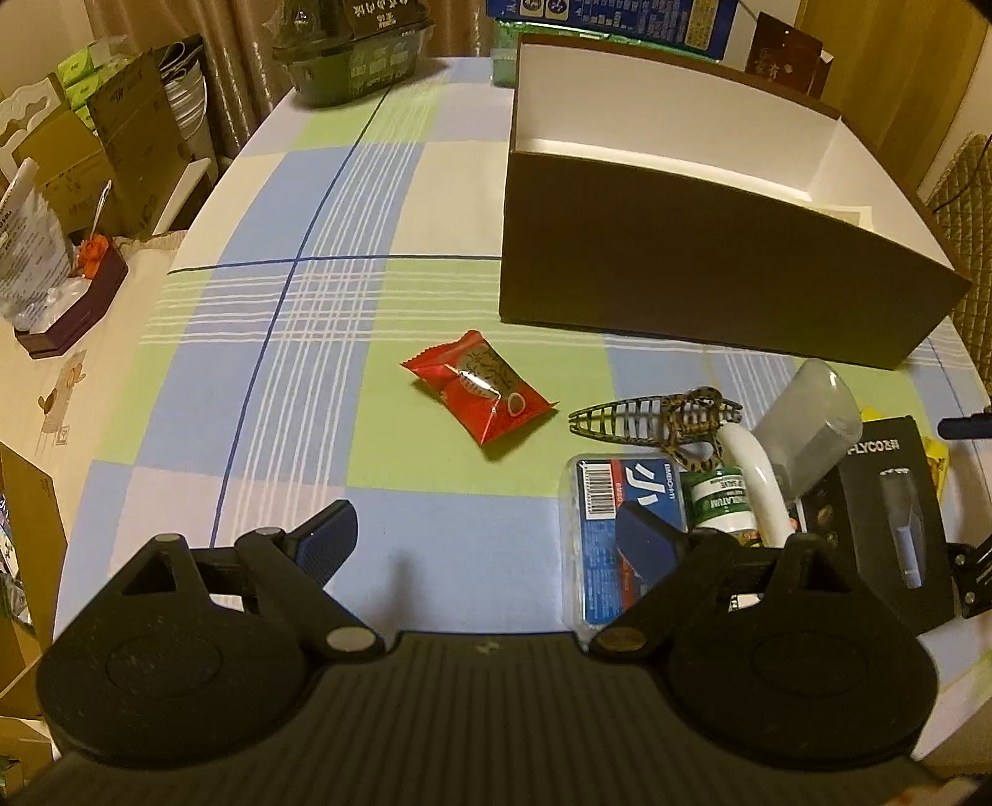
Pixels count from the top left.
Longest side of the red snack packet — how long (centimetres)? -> 6.3 cm
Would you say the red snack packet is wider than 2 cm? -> yes
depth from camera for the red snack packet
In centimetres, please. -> 23.5 cm
